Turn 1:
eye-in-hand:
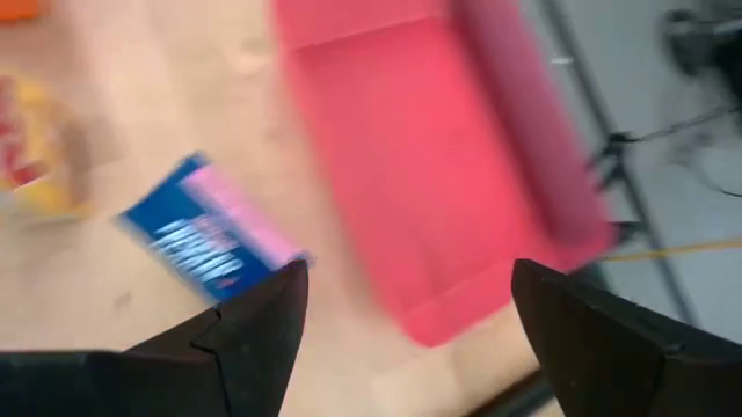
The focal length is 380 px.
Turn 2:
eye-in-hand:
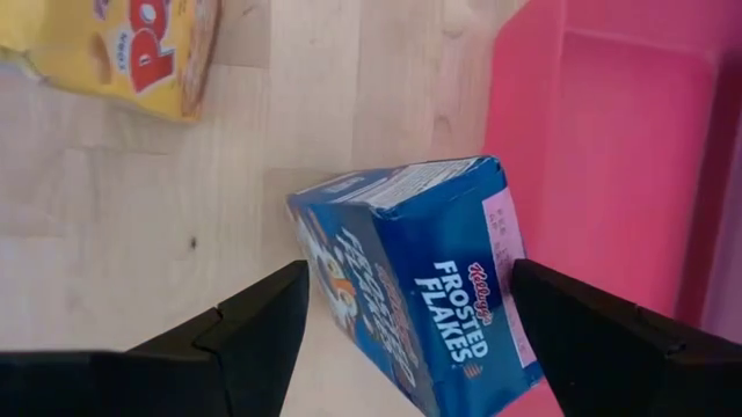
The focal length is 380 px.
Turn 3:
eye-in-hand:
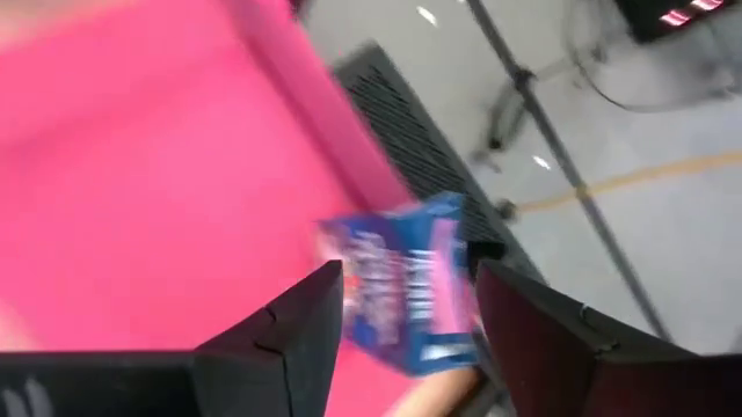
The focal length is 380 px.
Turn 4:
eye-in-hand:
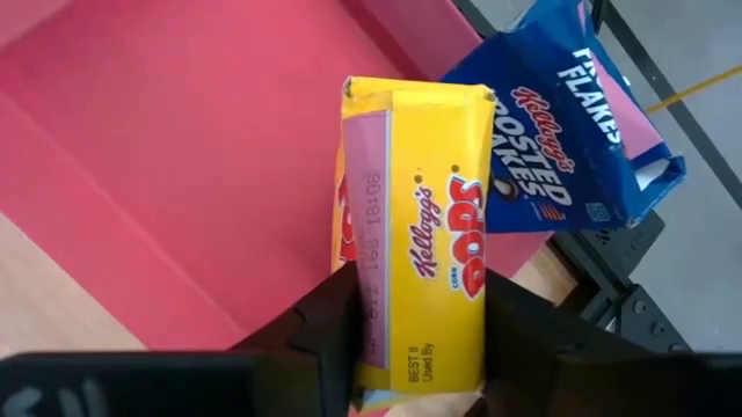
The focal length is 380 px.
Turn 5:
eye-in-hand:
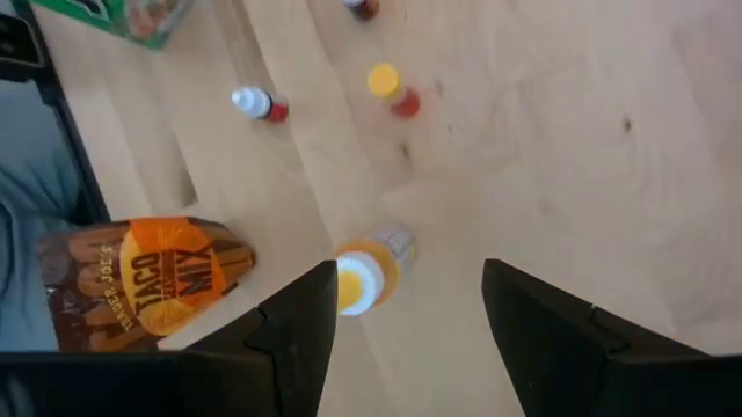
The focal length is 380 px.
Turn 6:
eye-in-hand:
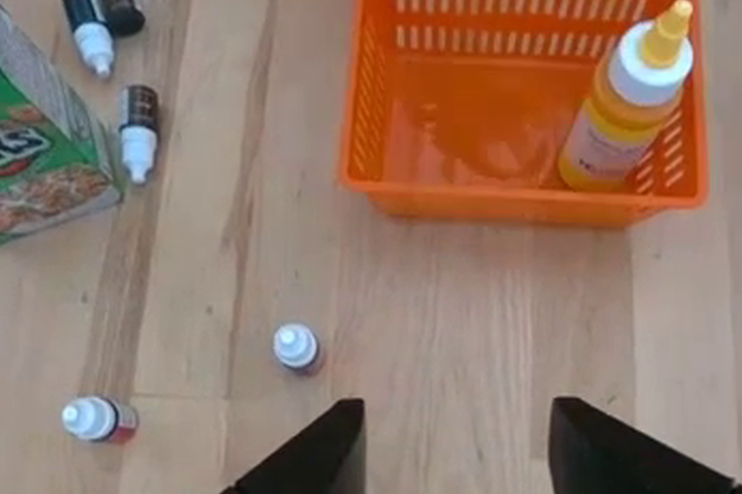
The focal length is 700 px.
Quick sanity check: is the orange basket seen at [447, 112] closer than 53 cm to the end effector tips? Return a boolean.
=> true
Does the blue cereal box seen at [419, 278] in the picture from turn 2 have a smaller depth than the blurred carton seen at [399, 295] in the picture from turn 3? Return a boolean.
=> true
